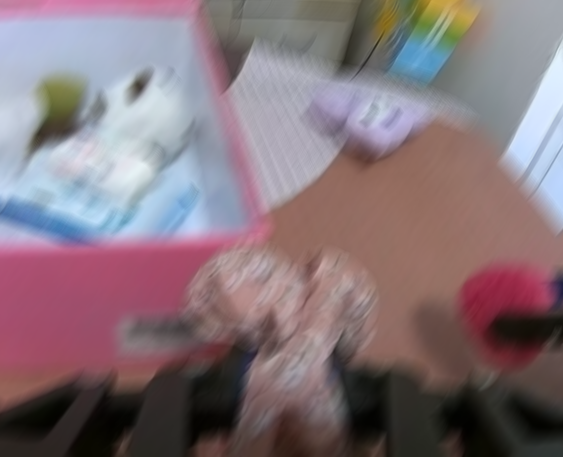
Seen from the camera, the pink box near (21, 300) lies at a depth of 19.4 cm.
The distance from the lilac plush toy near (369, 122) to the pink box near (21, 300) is 35.1 cm.
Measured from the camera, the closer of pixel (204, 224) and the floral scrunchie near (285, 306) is the floral scrunchie near (285, 306).
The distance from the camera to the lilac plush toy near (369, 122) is 44.8 cm.
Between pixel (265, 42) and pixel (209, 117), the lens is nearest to pixel (209, 117).
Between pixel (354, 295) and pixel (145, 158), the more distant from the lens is pixel (145, 158).
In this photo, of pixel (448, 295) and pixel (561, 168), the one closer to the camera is pixel (448, 295).
